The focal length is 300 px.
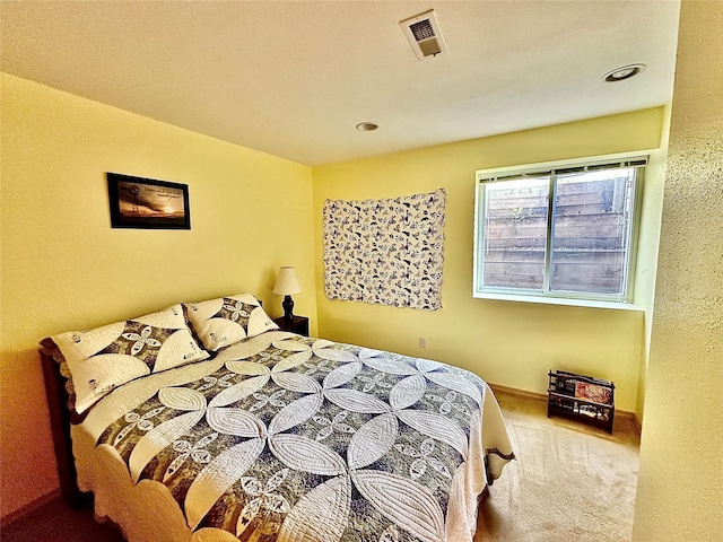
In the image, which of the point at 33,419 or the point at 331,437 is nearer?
the point at 331,437

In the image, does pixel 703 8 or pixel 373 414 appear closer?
pixel 703 8

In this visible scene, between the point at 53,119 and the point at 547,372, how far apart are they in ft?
12.8

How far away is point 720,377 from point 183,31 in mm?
1961

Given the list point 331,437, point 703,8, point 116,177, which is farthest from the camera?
point 116,177

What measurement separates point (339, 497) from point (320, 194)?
314 cm

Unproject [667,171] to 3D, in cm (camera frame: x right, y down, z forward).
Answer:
(79, -26, 78)

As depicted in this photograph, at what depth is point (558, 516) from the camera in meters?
1.56

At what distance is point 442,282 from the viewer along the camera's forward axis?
3.00 m

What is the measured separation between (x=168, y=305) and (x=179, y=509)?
1.64 m

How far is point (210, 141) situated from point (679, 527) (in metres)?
3.17

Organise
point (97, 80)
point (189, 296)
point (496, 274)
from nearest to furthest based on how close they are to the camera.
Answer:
point (97, 80) < point (189, 296) < point (496, 274)

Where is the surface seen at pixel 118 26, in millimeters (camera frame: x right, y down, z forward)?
(-996, -1001, 1232)

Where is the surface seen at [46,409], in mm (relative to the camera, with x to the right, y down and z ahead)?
(-1812, 797, 1734)

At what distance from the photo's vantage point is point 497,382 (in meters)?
2.84

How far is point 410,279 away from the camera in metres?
3.15

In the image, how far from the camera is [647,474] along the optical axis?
0.81 meters

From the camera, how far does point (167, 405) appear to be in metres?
1.47

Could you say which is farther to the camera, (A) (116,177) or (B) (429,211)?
(B) (429,211)

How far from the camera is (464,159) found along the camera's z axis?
2781mm

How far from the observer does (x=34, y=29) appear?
125cm

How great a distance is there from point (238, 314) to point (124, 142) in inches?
55.6

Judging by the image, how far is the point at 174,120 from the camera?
218cm
